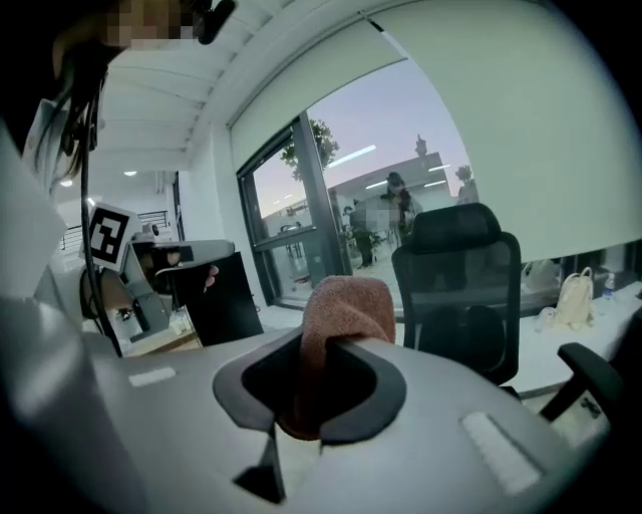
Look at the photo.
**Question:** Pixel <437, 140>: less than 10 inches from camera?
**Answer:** No.

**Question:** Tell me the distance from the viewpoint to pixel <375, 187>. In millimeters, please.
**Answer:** 779

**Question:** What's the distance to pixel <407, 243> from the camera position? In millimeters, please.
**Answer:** 577

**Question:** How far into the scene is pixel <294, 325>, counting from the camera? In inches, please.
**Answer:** 45.2

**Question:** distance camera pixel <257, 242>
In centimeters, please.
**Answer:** 154.3

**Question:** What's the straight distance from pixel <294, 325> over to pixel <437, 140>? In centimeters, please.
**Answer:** 150.5

